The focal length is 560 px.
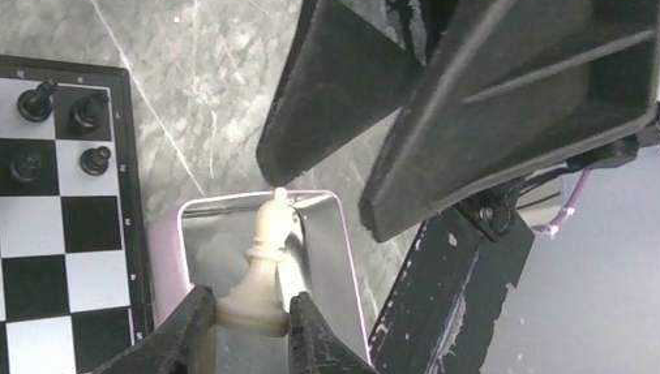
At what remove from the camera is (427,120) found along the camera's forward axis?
12.6 cm

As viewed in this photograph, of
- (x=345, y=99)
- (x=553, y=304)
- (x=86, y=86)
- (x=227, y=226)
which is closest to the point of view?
(x=345, y=99)

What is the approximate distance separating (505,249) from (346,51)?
0.41 m

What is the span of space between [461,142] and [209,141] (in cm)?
26.5

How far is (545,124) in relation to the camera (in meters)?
0.15

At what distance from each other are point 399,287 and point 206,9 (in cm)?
25.2

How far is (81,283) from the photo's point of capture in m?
0.29

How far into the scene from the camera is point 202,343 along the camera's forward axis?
11.6cm

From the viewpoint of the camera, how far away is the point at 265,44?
0.42 metres

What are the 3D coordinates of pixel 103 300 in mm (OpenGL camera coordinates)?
(-124, -62, -294)

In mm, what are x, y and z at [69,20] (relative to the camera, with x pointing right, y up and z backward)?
(-158, 101, -335)

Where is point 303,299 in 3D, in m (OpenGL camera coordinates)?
(-0.007, -0.027, -0.134)

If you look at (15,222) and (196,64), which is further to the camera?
(196,64)

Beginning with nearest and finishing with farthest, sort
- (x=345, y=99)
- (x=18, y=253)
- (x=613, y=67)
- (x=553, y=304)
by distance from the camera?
(x=613, y=67) < (x=345, y=99) < (x=18, y=253) < (x=553, y=304)

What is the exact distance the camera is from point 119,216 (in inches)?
12.21

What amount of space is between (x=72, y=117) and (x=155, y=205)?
0.07m

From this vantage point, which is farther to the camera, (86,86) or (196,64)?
(196,64)

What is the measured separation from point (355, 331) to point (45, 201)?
0.670 feet

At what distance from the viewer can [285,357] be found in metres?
0.37

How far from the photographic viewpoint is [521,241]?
55.3 cm

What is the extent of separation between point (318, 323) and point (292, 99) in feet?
0.23

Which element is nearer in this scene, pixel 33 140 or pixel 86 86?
pixel 33 140

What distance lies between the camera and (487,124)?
0.14 metres
